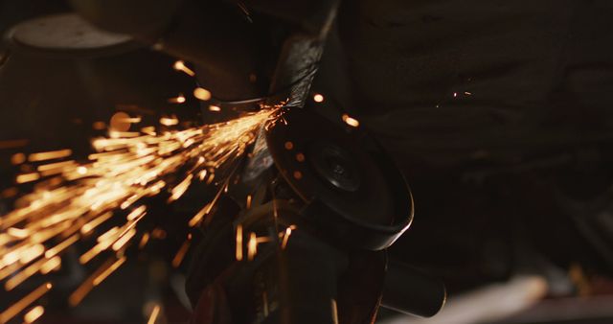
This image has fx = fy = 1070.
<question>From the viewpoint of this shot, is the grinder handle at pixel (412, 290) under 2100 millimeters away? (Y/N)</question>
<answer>Y</answer>
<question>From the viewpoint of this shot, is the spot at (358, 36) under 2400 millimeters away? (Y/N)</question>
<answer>Y</answer>
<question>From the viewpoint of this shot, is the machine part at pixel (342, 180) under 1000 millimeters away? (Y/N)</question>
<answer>Y</answer>
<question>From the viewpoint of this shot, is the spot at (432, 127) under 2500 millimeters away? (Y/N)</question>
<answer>Y</answer>
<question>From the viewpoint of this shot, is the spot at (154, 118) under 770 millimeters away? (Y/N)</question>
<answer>N</answer>
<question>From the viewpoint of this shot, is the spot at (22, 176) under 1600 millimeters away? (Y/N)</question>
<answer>Y</answer>
